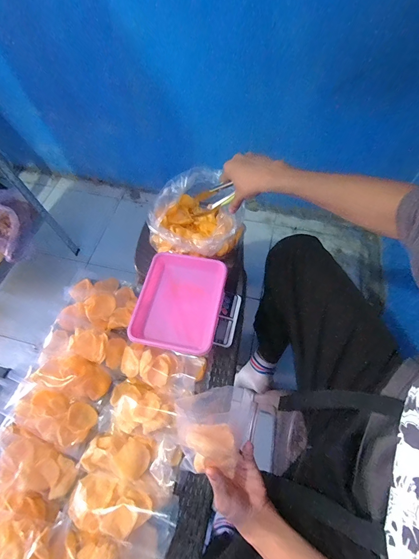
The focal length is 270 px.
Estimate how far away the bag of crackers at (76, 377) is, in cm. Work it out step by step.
Opposite edges: (38, 367), (107, 392)
Real size ~ 14.8 cm
Size in the image = sqrt((107 - 38)**2 + (392 - 367)**2) = 73 px
Depth = focal length * real size / size in the image = 270 * 14.8 / 73 = 54.7 cm
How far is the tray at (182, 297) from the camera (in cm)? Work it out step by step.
Opposite edges: (190, 255), (167, 349)
Real size ~ 21.9 cm
Size in the image = sqrt((190 - 167)**2 + (349 - 255)**2) = 97 px
Depth = focal length * real size / size in the image = 270 * 21.9 / 97 = 61.0 cm
